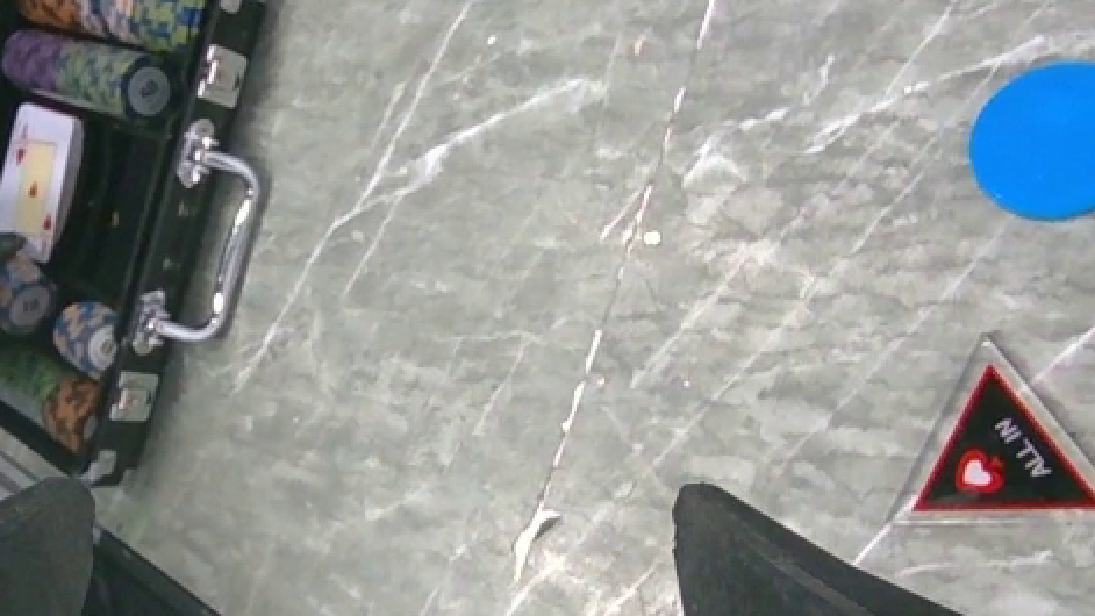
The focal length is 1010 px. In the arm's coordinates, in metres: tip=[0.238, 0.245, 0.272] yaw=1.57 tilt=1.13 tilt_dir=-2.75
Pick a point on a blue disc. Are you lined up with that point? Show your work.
Blue disc: at (1058, 145)
Where the gripper would land, going straight down: (872, 494)
Offset right in the picture ≈ 0.064 m
Offset up in the picture ≈ 0.111 m
Picture right, in the arm's axes = (cos(yaw), sin(yaw)) = (cos(1.57), sin(1.57)) = (0.001, 1.000)
Picture up, in the arm's axes = (-sin(yaw), cos(yaw)) = (-1.000, 0.001)
Move = offset right · picture right + offset up · picture up = 0.064 · (0.001, 1.000) + 0.111 · (-1.000, 0.001) = (-0.111, 0.064) m
New position = tip + move = (0.238, 0.245) + (-0.111, 0.064) = (0.127, 0.309) m
Length of the move = √((-0.111)² + 0.064²) = 0.128 m
Lined up (within 0.02 m)? 0.128 ≥ 0.02, so no
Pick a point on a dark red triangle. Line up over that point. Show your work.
Dark red triangle: at (1003, 470)
Where the gripper would land, going straight down: (872, 494)
Offset right in the picture ≈ 0.041 m
Offset up in the picture ≈ 0.007 m
Picture right, in the arm's axes = (cos(yaw), sin(yaw)) = (cos(1.57), sin(1.57)) = (0.001, 1.000)
Picture up, in the arm's axes = (-sin(yaw), cos(yaw)) = (-1.000, 0.001)
Move = offset right · picture right + offset up · picture up = 0.041 · (0.001, 1.000) + 0.007 · (-1.000, 0.001) = (-0.007, 0.041) m
New position = tip + move = (0.238, 0.245) + (-0.007, 0.041) = (0.231, 0.286) m
Length of the move = √((-0.007)² + 0.041²) = 0.042 m
Lined up already (within 0.02 m)? 0.042 ≥ 0.02, so no
